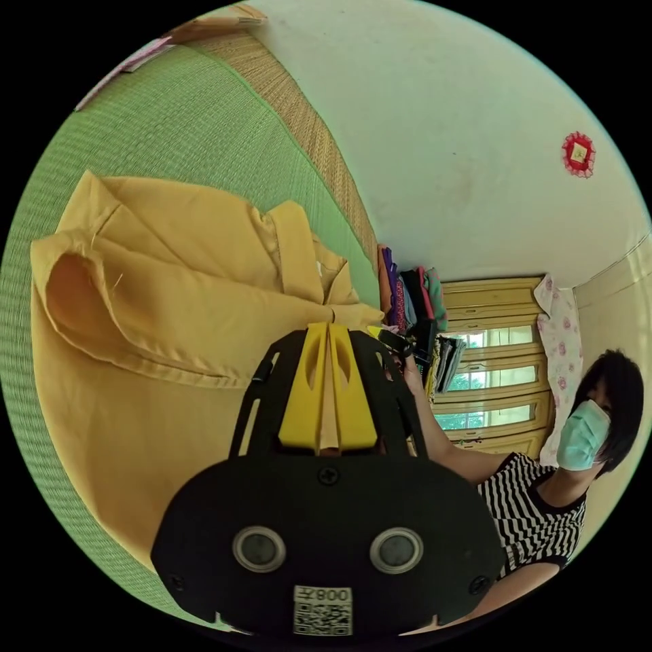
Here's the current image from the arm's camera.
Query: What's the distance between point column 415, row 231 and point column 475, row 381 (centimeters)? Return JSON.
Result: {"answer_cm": 180.7}
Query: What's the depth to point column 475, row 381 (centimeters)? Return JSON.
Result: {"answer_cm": 180.8}
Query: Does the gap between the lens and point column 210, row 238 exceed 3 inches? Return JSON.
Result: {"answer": true}
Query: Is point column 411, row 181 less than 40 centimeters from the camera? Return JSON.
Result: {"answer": false}
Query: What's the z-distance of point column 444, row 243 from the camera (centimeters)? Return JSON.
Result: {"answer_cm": 127.2}
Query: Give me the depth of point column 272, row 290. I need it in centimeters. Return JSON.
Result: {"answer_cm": 25.1}
